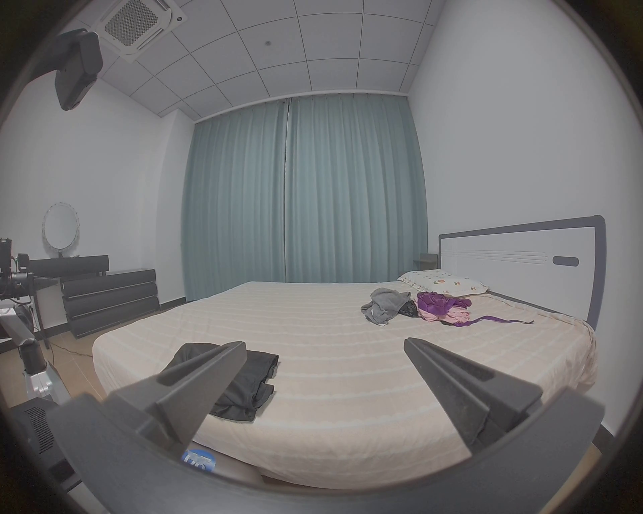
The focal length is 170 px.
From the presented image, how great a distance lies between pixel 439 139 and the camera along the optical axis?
133.7 centimetres

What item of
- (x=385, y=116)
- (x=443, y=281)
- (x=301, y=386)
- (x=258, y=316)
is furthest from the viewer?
(x=385, y=116)

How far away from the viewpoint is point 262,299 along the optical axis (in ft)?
3.647

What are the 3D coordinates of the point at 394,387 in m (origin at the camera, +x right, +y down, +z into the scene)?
(0.175, 0.308, 0.335)

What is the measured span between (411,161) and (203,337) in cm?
250.3

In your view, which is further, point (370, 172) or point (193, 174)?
point (193, 174)

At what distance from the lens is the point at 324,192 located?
1.933 m

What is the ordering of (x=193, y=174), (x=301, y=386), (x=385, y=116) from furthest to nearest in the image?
(x=193, y=174), (x=385, y=116), (x=301, y=386)

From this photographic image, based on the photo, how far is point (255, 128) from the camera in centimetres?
196.2

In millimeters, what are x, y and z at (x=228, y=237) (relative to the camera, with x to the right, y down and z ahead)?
(-1188, -264, 2064)

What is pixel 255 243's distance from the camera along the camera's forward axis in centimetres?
203.2

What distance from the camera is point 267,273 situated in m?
2.037

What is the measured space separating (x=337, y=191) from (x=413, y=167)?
1009mm

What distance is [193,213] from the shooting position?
2.106 meters

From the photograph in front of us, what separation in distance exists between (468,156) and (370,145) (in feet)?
3.863

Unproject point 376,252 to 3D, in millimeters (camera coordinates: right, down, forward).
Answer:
(635, -62, 1921)

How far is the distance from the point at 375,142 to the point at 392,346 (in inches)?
87.30

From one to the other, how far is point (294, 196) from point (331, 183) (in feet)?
1.495

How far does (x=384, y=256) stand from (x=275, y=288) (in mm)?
1232

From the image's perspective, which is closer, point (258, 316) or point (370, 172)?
point (258, 316)

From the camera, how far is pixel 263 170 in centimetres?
197.8

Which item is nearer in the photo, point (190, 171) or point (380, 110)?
point (380, 110)

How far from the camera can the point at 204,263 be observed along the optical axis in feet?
6.967
